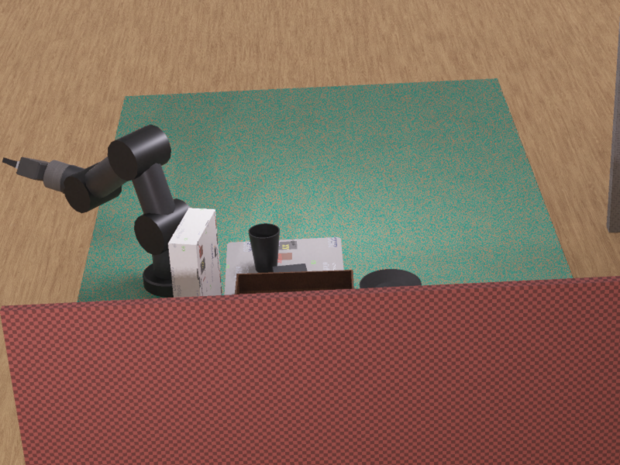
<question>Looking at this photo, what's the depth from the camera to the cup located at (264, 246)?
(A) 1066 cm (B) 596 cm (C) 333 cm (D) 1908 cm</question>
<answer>(C) 333 cm</answer>
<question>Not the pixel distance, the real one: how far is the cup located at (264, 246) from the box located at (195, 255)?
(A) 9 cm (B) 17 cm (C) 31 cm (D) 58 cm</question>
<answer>(C) 31 cm</answer>
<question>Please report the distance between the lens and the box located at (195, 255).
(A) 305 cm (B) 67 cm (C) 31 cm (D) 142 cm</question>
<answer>(A) 305 cm</answer>
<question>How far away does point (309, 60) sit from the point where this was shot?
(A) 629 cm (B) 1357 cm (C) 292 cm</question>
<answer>(A) 629 cm</answer>
